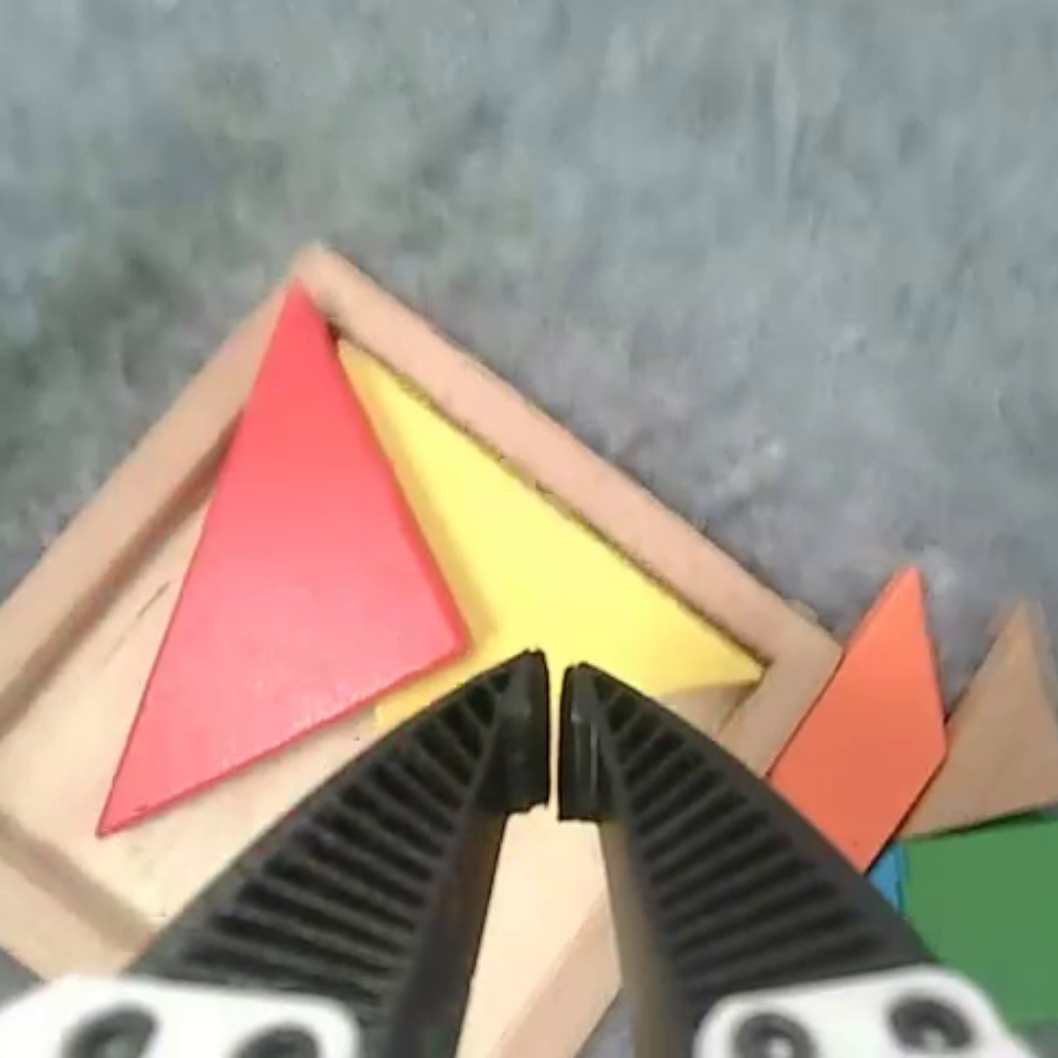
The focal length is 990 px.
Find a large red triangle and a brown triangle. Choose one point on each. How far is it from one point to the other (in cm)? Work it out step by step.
Large red triangle: at (294, 578), depth ~ 17.3 cm
Brown triangle: at (1008, 730), depth ~ 19.2 cm
Offset in the image plane ~ 13.5 cm
Depth offset = 19.2 - 17.3 = 1.9 cm
Distance = sqrt(offset in the image plane**2 + depth offset**2) = sqrt(13.5**2 + 1.9**2) = 13.6 cm
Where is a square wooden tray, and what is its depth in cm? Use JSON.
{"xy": [56, 913], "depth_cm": 16.4}
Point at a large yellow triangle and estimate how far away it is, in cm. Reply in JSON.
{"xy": [543, 591], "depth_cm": 17.9}
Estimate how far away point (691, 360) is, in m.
0.20
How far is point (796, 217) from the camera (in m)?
0.20
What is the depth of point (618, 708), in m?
0.12
